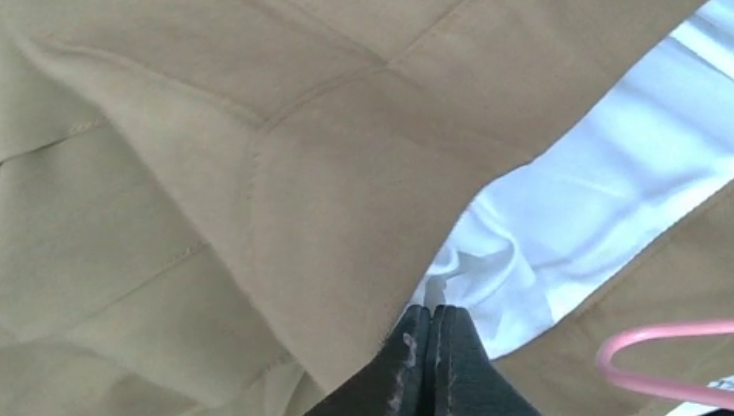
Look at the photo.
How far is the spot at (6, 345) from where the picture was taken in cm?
The spot at (6, 345) sits about 28.4 centimeters away.

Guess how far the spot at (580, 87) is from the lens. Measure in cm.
Maybe 17.0 centimeters.

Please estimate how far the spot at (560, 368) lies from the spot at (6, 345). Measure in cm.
Roughly 21.7 centimeters.

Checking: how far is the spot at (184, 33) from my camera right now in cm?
Maybe 16.4 centimeters.

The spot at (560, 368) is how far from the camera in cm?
Maybe 24.5 centimeters.

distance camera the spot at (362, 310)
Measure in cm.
Estimated at 15.3 centimeters.

